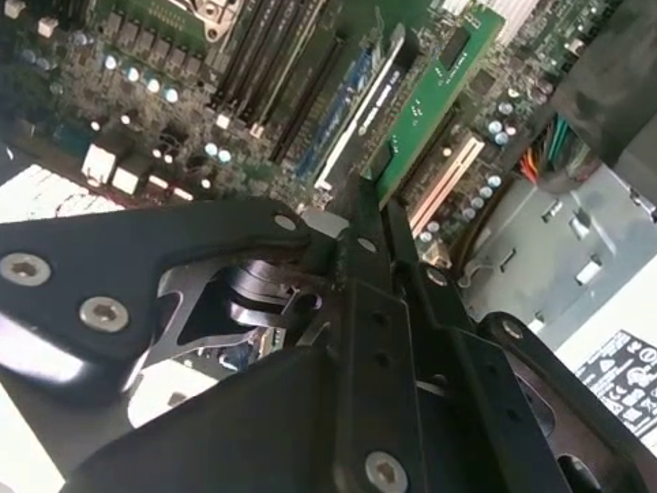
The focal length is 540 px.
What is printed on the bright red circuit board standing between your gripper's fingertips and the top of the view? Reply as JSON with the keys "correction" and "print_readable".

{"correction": "The board standing there is green, not red", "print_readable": false}

how far between the surface at (10, 275) and the thin ram located at (438, 94)
[inches] Leave out the unit.

4.9

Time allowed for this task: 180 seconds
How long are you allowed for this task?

You are allowed 180 seconds for this task.

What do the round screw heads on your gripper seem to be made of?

They seem to be made of metal.

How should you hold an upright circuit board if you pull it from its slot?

Gently by its edges, pulling straight out

